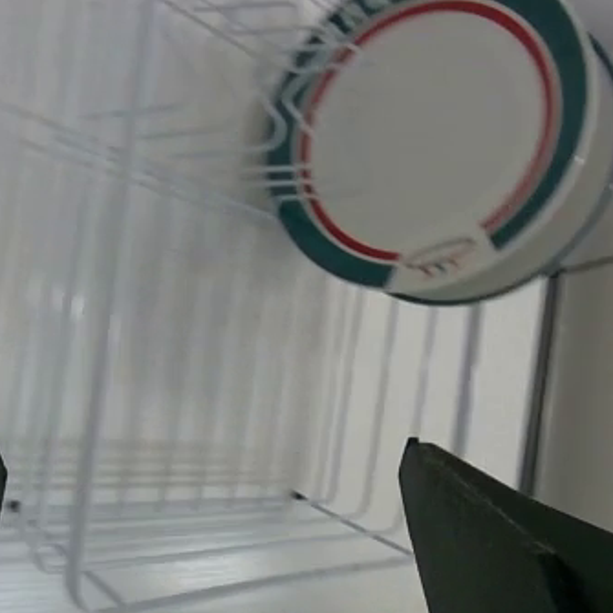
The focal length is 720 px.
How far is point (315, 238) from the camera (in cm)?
46.8
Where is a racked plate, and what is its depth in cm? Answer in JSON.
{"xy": [436, 127], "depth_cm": 43.2}
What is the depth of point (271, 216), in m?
0.507
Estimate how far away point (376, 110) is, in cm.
45.4
